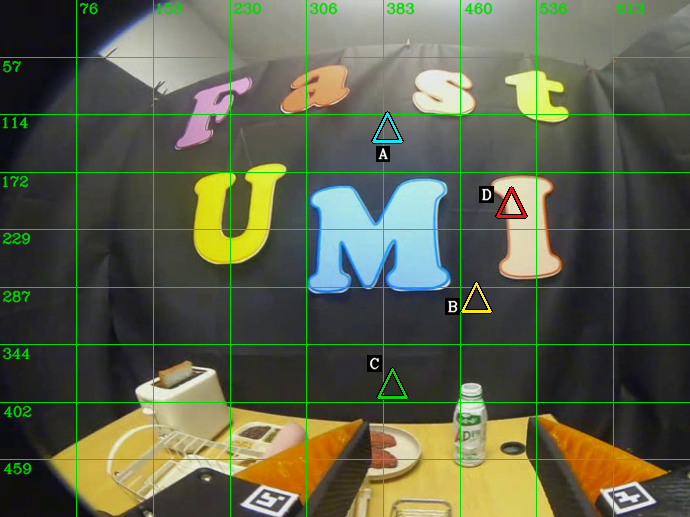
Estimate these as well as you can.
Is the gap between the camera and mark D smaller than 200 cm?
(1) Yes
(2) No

1

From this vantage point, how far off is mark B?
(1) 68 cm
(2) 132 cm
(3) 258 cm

1

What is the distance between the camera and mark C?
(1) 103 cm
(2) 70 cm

2

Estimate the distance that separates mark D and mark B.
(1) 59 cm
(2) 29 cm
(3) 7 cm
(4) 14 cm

2

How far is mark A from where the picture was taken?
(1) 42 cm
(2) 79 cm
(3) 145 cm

2

